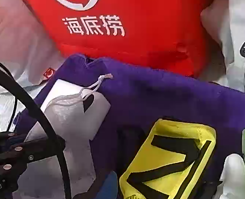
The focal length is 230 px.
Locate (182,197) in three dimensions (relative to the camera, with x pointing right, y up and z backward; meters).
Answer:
(0.042, -0.073, -0.154)

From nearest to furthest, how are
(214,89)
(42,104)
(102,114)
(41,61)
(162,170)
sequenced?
(162,170) < (214,89) < (102,114) < (42,104) < (41,61)

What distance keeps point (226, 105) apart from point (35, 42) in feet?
0.99

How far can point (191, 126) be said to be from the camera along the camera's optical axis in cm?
18.3

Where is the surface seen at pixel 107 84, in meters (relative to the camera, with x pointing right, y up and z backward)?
(-0.019, 0.018, -0.291)

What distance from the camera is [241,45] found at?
0.18 meters

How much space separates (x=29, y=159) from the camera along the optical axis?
6.48 inches

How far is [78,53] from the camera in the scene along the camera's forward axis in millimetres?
318

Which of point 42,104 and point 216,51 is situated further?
point 42,104

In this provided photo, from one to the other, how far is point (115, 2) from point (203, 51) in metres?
0.11

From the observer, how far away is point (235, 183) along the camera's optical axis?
0.15 meters

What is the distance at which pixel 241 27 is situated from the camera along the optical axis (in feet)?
0.58

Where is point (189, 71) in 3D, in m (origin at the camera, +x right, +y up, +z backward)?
(0.071, 0.031, -0.236)

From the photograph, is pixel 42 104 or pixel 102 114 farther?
pixel 42 104

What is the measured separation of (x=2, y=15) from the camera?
0.986 ft

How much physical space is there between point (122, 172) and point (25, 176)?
0.313 ft

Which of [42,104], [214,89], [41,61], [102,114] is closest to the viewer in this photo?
[214,89]

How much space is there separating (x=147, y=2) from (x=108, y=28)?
6.4 cm

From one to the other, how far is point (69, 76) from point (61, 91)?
0.04 metres

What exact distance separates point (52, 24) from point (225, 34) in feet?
0.73

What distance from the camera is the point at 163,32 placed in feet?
0.68

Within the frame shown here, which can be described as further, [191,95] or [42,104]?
[42,104]

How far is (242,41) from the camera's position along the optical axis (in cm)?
17.8
